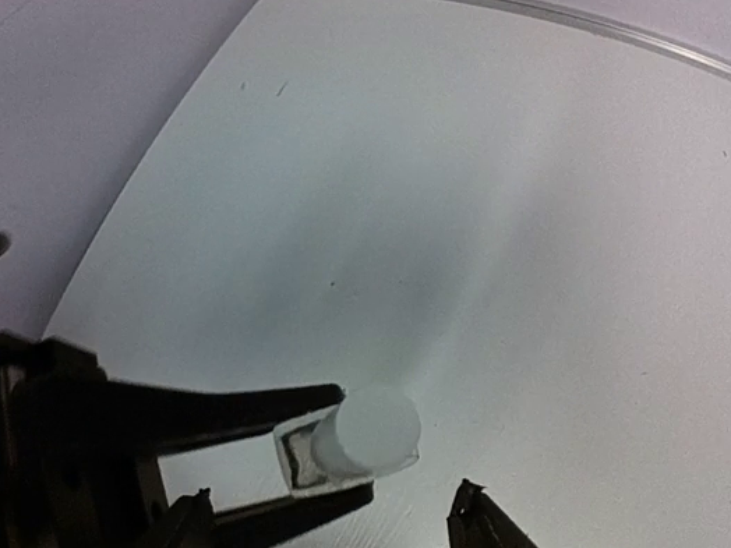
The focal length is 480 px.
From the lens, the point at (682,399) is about 32 centimetres away.
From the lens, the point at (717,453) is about 29 centimetres away.
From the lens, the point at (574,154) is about 41 centimetres away.
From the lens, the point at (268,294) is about 45 centimetres away.
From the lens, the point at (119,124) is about 55 centimetres away.
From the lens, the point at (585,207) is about 39 centimetres away.
